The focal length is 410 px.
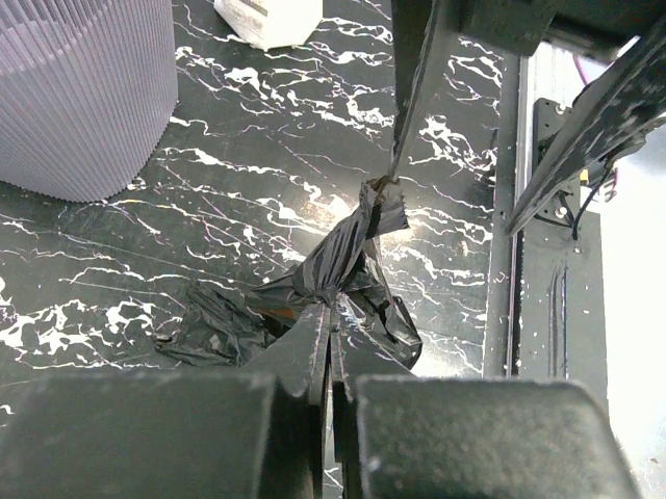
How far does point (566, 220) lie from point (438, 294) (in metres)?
0.220

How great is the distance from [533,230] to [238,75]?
423 mm

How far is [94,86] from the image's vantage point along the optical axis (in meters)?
0.284

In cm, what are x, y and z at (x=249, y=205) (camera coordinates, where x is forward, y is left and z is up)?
(44.9, 9.4, 5.3)

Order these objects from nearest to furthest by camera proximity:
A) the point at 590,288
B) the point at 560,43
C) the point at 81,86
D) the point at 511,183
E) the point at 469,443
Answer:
the point at 469,443, the point at 560,43, the point at 81,86, the point at 590,288, the point at 511,183

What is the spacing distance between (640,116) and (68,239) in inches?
17.70

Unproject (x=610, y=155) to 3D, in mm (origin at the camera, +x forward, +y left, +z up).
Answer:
(481, -331, 117)

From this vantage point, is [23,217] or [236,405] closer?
[236,405]

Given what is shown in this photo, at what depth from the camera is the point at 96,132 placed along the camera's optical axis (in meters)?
0.321

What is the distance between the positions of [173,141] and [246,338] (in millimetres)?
234

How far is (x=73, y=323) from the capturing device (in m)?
0.374

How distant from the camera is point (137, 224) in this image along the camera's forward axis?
416 mm

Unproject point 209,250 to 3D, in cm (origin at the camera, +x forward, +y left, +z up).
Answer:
(42.4, 13.0, 0.3)

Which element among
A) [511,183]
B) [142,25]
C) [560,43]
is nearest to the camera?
[560,43]

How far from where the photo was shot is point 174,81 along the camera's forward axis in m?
0.436

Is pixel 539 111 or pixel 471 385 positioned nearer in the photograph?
pixel 471 385

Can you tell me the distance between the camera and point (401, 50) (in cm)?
16.3

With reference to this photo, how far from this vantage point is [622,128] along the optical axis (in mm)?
140

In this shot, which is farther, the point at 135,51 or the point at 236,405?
the point at 135,51

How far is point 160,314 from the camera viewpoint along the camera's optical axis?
0.394 meters

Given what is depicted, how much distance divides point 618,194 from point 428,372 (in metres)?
0.405

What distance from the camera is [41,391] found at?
0.134 feet

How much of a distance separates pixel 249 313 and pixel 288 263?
68 millimetres
